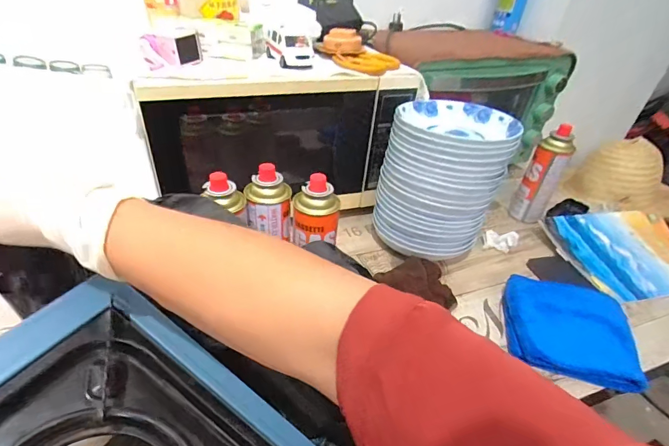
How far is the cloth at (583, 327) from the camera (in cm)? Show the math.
Endpoints: (509, 277), (648, 387)
Real size ≈ 26.6 cm
Apparent size = sqrt((648 - 509)^2 + (387 - 277)^2) = 177 px
Focal length ≈ 380 px
Distance from the camera = focal length * real size / apparent size = 380 * 26.6 / 177 = 57.1 cm
